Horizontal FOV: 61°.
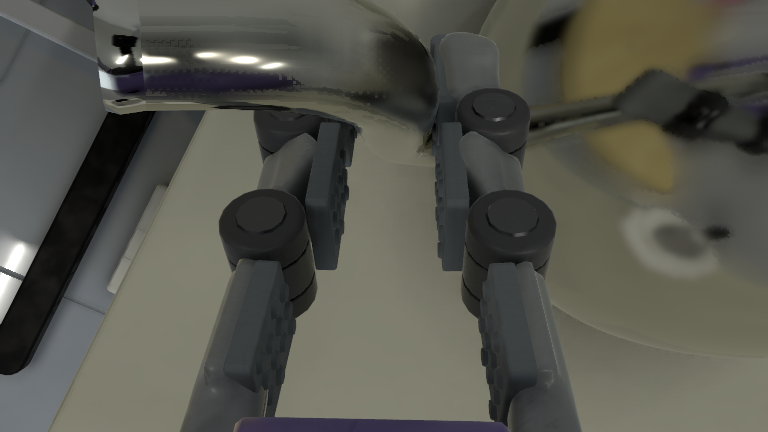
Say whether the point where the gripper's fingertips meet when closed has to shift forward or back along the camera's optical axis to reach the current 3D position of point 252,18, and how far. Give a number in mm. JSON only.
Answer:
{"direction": "back", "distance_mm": 66}

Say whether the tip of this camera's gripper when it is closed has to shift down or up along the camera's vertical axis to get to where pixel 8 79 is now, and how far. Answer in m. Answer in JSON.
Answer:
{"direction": "up", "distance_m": 0.185}

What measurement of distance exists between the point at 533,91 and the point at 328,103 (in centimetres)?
9.8

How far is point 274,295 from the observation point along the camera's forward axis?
0.296 ft

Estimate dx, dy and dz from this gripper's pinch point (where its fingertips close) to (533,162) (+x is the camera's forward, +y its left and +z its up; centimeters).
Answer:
(3.4, -3.5, -0.7)

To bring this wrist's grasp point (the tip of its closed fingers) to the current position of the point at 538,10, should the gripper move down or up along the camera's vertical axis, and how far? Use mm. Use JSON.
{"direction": "up", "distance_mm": 30}

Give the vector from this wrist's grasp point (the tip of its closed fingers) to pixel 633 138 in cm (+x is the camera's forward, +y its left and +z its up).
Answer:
(0.5, -4.9, -0.5)

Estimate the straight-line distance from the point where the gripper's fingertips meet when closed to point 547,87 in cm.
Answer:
4.6

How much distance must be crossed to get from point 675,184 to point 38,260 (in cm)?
101.1

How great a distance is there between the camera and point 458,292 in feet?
0.774

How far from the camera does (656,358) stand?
0.250 meters

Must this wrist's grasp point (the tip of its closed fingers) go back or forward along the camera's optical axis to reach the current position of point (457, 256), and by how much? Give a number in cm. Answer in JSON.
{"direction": "back", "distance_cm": 2.1}

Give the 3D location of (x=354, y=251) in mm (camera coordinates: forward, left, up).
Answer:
(229, 10, -12)

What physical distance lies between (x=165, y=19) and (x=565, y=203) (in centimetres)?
11.6

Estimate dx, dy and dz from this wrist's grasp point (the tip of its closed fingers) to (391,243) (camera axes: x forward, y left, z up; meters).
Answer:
(0.103, -0.001, -0.030)

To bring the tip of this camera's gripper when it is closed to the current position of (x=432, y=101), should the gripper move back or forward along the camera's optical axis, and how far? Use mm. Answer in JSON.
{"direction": "back", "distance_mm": 32}

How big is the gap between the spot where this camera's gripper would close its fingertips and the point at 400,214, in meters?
0.105

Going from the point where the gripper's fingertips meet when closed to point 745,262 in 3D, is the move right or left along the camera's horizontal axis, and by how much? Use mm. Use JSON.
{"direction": "right", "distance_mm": 68}

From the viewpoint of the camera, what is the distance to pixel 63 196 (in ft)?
3.305

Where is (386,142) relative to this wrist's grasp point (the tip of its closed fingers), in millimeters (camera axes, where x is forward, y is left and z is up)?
(-17, 1, -8)
